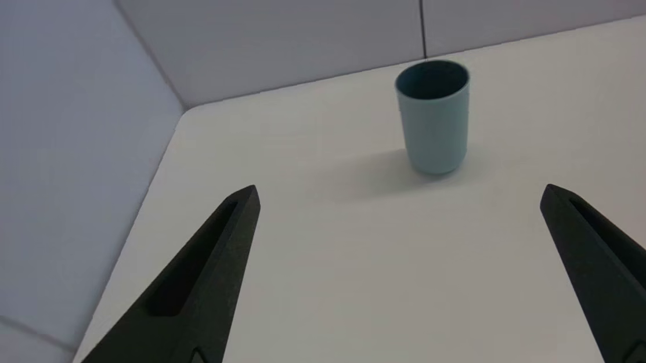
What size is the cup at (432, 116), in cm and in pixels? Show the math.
Real span ≈ 12.1 cm
Opposite edges: (432, 60), (432, 174)
Span in the image = 174 − 60 = 114 px
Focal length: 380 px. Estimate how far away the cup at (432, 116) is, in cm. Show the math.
Distance from the camera = focal length × real span / span in the image = 380 × 12.1 / 114 = 40.3 cm
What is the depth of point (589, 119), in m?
0.446
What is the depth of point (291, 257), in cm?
40.6
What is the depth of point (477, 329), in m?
0.320
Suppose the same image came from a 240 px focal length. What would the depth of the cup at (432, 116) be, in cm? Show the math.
Distance from the camera = focal length × real span / span in the image = 240 × 12.1 / 114 = 25.5 cm
